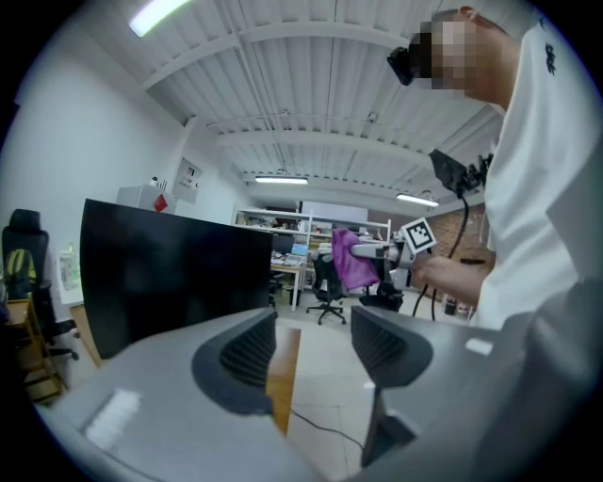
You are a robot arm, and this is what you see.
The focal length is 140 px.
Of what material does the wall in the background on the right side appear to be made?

Reddish-brown brick

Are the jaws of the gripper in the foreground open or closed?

The jaws of the gripper are open.

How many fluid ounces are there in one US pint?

There are 16 US fluid ounces in one US pint.

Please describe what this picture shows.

A fisheye view past two dark gripper jaws shows a bright workshop or office with a large black screen on the left, office chairs and shelving in the background, and a person in a white shirt on the right near a device that holds purple fabric.

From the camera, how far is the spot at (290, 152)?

2.43 meters

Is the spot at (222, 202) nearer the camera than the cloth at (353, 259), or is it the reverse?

the cloth at (353, 259)

